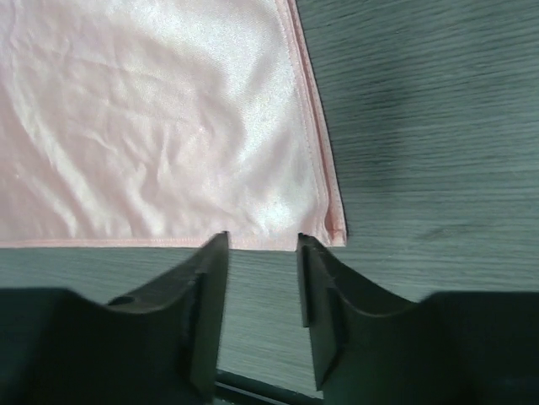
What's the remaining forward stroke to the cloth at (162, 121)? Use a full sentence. Counting only the direction the gripper points, the cloth is ahead of the jaw tips by 3.8 inches.
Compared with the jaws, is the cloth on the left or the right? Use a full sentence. To line up with the cloth, the gripper must shift left.
